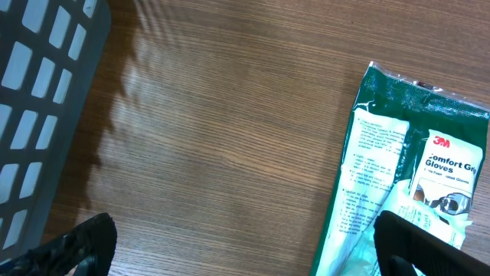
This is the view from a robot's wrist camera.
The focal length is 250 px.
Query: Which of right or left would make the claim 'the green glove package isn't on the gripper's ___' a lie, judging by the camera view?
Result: right
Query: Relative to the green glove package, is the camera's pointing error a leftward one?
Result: yes
